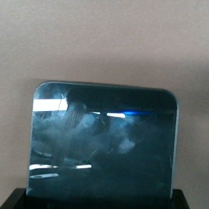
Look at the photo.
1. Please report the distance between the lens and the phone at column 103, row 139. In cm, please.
13.9 centimetres
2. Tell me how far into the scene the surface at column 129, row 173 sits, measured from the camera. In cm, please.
13.9 centimetres
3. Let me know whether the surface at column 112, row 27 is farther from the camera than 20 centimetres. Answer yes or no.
no
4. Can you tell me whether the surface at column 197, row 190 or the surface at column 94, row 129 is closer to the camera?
the surface at column 94, row 129
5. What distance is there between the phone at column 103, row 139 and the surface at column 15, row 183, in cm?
7.5 centimetres
